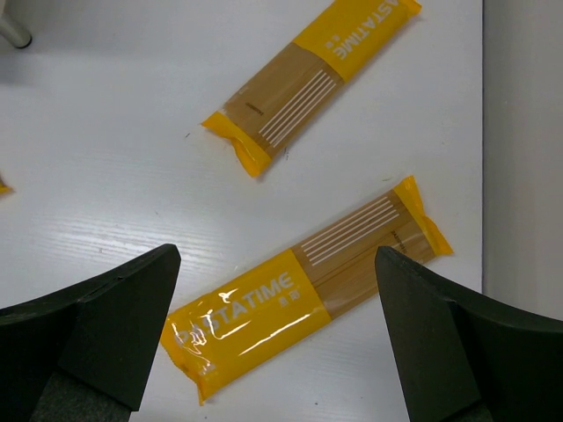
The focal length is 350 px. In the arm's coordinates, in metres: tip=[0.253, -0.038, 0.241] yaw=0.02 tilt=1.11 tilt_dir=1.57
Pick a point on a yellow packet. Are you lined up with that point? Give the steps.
Yellow packet: pixel (217, 338)
Going straight down, the gripper lands at: (279, 276)
Offset right in the image ≈ -0.059 m
Offset up in the image ≈ -0.059 m
Image right, in the arm's axes = (cos(yaw), sin(yaw)) = (cos(0.02), sin(0.02)) = (1.000, 0.020)
Image up, in the arm's axes = (-sin(yaw), cos(yaw)) = (-0.020, 1.000)
Move = offset right × image right + offset up × image up = -0.059 × (1.000, 0.020) + (-0.059) × (-0.020, 1.000) = (-0.058, -0.060) m
Goal = tip + move = (0.253, -0.038) + (-0.058, -0.060) = (0.195, -0.098) m
Length of the move = √((-0.058)² + (-0.060)²) = 0.083 m
Lined up (within 0.02 m)? 0.083 ≥ 0.02, so no
